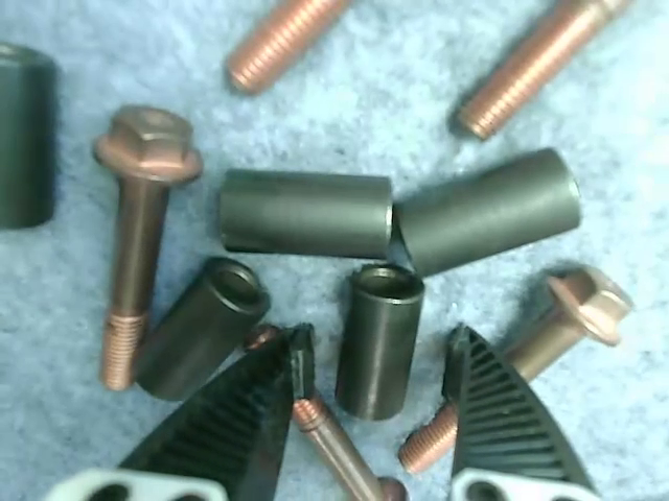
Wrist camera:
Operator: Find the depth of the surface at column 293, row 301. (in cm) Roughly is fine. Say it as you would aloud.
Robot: twelve centimetres
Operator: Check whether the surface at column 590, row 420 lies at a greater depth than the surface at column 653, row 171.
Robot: yes
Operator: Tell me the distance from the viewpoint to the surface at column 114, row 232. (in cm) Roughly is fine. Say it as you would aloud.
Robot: eleven centimetres
